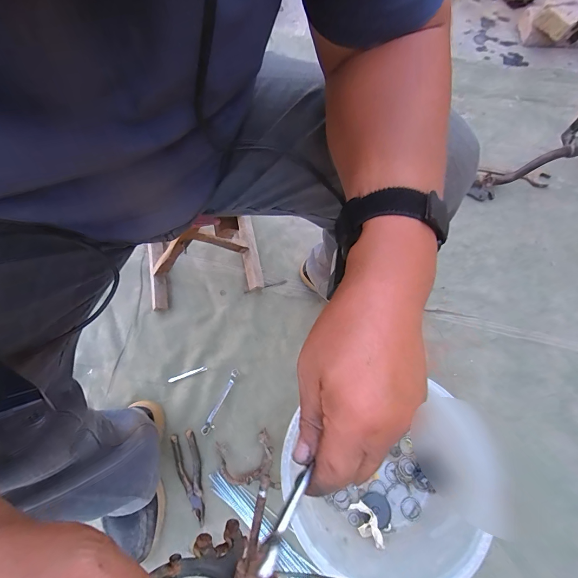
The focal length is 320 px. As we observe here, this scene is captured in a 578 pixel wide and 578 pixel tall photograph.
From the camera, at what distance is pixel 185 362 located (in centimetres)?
70.8

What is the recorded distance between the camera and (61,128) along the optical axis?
0.180 metres

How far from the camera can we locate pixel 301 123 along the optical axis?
0.333m

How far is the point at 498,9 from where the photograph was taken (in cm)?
114.6

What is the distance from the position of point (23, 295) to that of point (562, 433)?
3.060 feet

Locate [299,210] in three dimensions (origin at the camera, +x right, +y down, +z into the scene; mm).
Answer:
(13, -96, 390)

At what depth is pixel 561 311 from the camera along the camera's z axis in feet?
2.400

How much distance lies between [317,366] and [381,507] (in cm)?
55.8

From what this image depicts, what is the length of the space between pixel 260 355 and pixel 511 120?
1076mm

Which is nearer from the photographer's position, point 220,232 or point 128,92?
point 128,92

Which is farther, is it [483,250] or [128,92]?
[483,250]

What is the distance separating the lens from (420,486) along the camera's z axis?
589 millimetres

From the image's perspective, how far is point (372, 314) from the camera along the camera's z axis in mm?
189

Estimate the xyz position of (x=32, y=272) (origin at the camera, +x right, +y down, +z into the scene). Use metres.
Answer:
(-0.245, -0.016, 0.304)

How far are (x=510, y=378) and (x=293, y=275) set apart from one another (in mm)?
521

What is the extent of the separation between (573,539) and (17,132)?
3.077 ft

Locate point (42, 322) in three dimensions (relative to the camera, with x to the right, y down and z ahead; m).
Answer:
(-0.228, 0.031, 0.295)

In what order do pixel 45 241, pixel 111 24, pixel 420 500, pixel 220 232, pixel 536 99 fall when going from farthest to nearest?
pixel 536 99
pixel 420 500
pixel 220 232
pixel 45 241
pixel 111 24

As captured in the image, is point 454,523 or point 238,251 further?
point 238,251

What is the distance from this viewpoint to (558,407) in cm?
67.6

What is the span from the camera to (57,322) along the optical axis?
0.992ft

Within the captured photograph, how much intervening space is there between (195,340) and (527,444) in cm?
73.2

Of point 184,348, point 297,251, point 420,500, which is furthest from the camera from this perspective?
point 297,251
